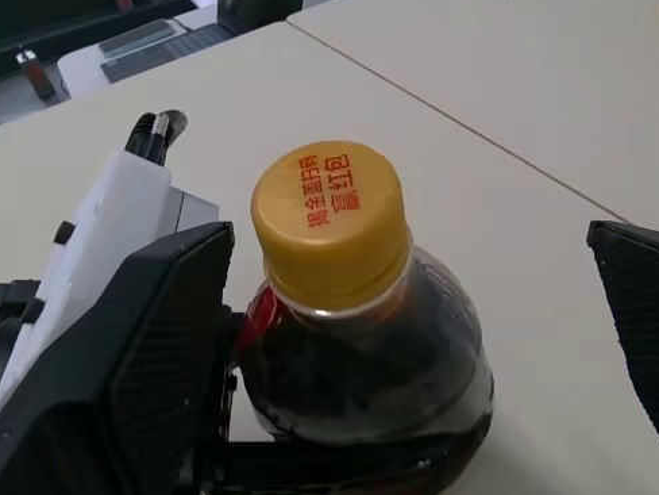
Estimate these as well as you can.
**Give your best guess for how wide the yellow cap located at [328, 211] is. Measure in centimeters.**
approx. 2.6 cm

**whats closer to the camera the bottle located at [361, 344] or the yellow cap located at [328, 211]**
the yellow cap

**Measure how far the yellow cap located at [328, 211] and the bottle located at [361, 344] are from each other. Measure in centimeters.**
approx. 3.8 cm

